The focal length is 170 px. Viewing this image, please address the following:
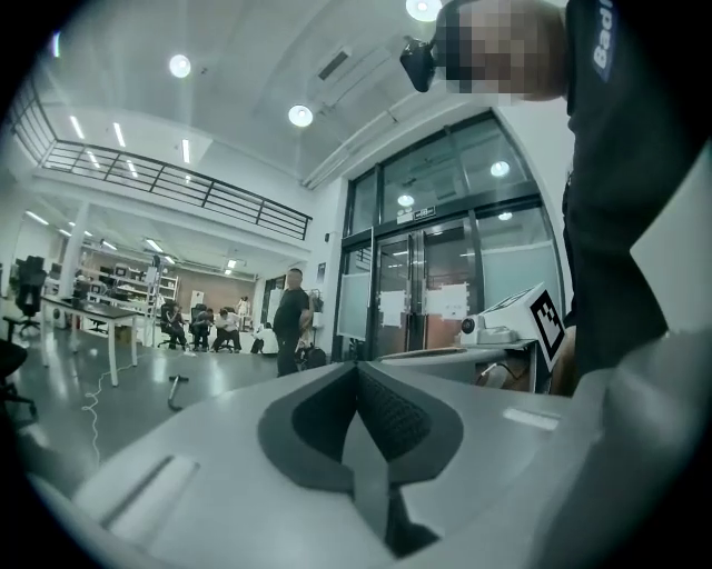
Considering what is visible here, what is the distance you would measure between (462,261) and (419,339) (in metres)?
1.203

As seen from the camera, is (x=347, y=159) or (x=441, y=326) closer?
(x=441, y=326)

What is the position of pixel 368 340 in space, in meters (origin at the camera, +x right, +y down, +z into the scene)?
(0.214, 1.004, 2.773)

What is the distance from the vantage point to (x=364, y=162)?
11.132 feet

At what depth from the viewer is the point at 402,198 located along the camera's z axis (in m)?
2.938

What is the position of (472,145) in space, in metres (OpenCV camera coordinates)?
(1.940, -2.300, 2.002)

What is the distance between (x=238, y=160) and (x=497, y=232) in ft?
17.774

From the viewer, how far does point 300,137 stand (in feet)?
10.378

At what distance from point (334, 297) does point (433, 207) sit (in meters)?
2.504

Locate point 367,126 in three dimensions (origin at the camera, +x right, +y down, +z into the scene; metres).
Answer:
(0.231, -3.154, 2.661)

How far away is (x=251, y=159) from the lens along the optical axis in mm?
3306

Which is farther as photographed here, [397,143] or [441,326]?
[397,143]

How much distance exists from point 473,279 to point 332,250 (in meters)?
2.702

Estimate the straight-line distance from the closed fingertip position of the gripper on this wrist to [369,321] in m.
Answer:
2.788

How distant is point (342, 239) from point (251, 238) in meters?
2.002

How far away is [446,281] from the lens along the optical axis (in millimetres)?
2083

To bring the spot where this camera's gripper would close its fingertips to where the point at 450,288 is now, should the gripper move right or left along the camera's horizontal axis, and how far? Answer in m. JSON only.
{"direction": "right", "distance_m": 1.221}

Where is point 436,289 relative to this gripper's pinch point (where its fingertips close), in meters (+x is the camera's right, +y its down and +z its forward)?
(1.087, 0.049, 2.049)

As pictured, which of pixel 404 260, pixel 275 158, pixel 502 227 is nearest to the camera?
pixel 502 227

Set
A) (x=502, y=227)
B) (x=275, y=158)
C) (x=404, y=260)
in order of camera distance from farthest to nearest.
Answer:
(x=275, y=158), (x=404, y=260), (x=502, y=227)

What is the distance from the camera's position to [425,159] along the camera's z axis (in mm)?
2647

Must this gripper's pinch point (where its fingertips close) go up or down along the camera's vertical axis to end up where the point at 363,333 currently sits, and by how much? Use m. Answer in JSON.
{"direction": "down", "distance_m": 0.897}

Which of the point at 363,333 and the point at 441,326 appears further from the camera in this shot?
the point at 363,333

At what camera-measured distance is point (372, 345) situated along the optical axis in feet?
9.064

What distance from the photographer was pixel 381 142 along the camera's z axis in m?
2.943

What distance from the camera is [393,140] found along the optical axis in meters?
2.742

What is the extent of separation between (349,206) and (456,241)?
107.41 inches
